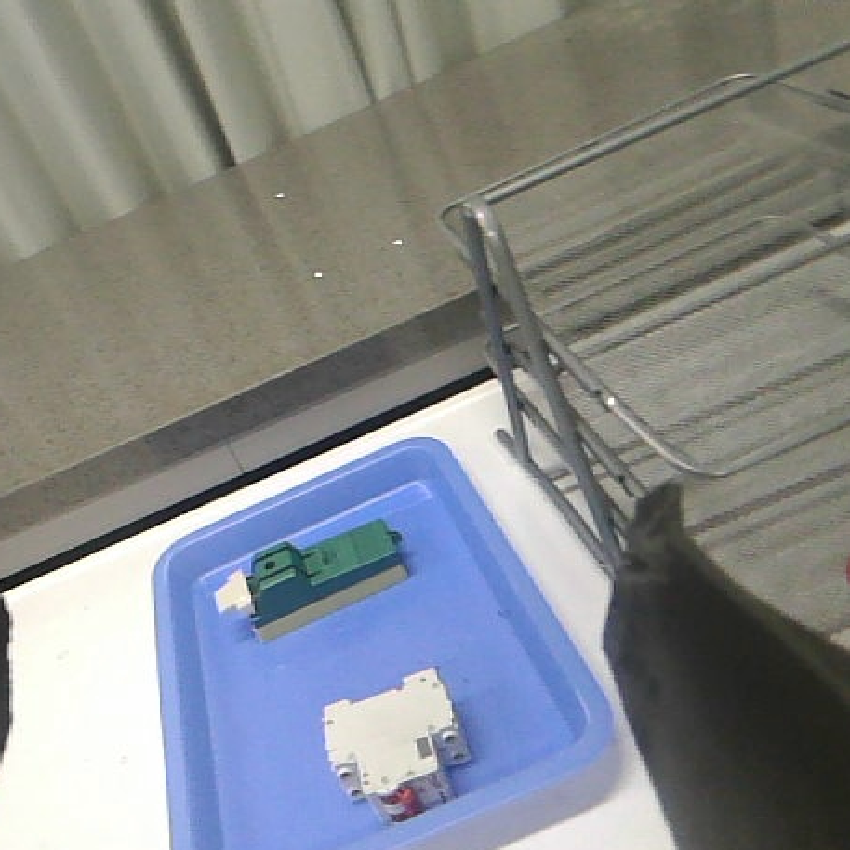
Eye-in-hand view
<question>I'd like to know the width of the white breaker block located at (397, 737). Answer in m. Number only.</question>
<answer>0.072</answer>
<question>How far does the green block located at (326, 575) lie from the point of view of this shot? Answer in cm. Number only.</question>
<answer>63.0</answer>
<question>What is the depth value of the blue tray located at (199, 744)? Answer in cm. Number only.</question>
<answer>57.7</answer>
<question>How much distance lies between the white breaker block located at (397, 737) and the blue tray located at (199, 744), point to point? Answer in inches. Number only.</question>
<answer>5.6</answer>
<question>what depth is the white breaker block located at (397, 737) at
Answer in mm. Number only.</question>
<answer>503</answer>
